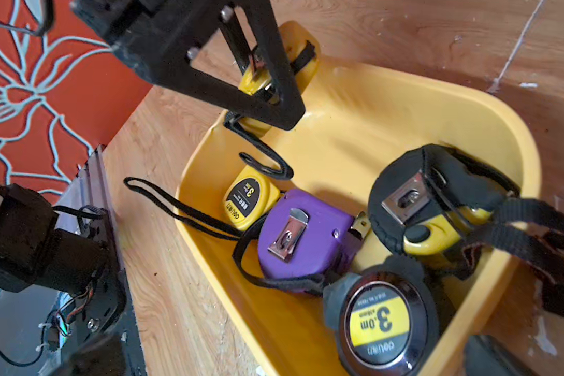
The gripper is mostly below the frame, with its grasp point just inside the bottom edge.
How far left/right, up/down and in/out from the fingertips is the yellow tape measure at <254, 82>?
3 cm left, 3 cm up and 15 cm forward.

